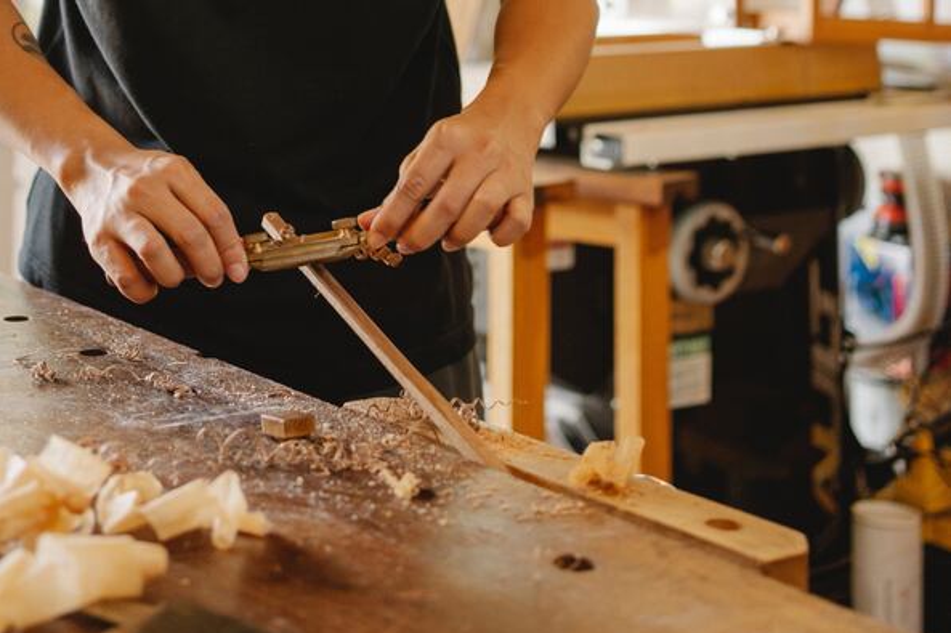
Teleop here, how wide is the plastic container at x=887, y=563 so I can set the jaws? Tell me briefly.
About 0.08 m across.
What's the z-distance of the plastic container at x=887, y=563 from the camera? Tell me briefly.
Somewhere near 2.77 m.
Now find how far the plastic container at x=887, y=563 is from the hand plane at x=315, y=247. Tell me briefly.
They're about 1.26 m apart.
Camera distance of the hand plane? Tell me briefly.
I'd estimate 1.74 m.
